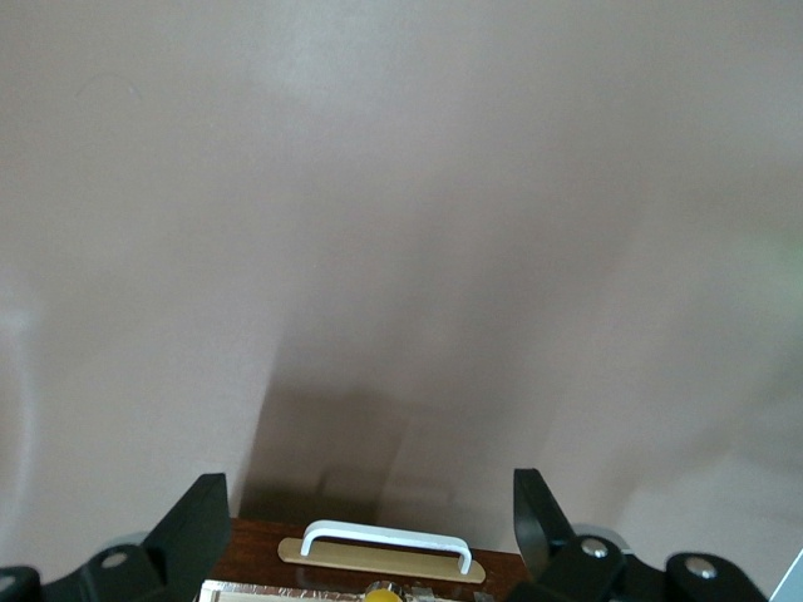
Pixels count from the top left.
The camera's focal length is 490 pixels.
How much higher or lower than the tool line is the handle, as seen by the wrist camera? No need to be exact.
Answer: Roughly 0.18 meters down.
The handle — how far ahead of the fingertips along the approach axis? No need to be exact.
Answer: Roughly 0.27 meters.
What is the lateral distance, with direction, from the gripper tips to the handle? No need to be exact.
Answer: 0.05 meters to the left or so.
